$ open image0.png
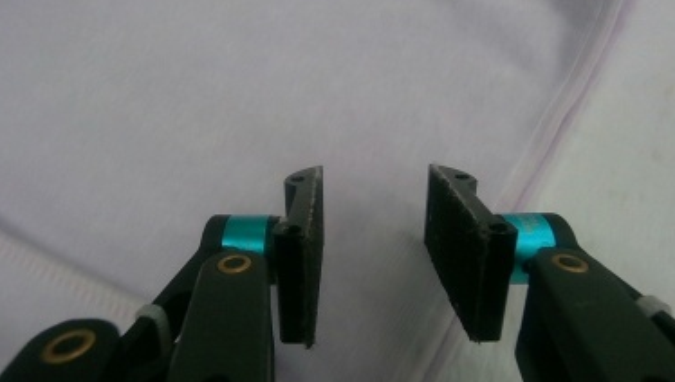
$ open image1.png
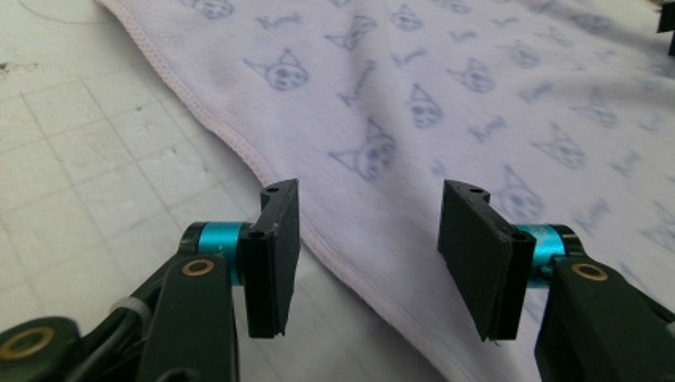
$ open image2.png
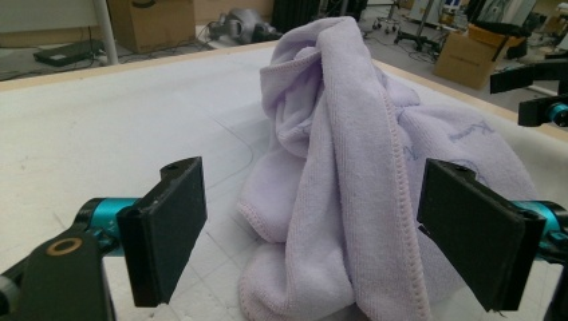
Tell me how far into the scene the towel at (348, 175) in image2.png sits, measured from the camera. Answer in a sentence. The camera depth at the towel at (348, 175) in image2.png is 115 millimeters.
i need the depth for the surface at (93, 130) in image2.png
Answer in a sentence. The surface at (93, 130) in image2.png lies at roughly 249 millimeters from the camera.
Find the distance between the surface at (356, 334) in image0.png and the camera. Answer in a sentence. The distance from the camera to the surface at (356, 334) in image0.png is 107 millimeters.
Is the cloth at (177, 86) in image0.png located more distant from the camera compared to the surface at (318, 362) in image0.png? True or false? True
